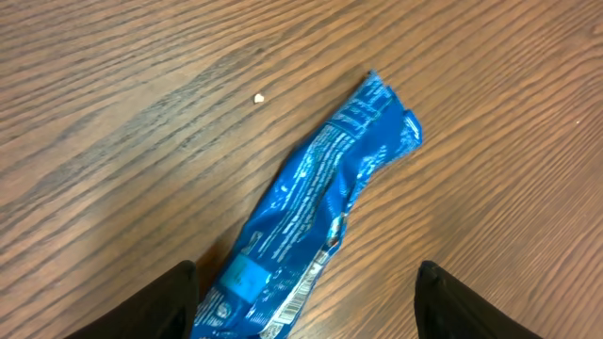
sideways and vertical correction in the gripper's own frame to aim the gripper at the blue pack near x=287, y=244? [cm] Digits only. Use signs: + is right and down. [-0.7, 3.8]
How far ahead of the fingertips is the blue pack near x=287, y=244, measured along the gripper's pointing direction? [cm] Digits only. 6.3
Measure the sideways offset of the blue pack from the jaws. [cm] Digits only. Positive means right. -0.7
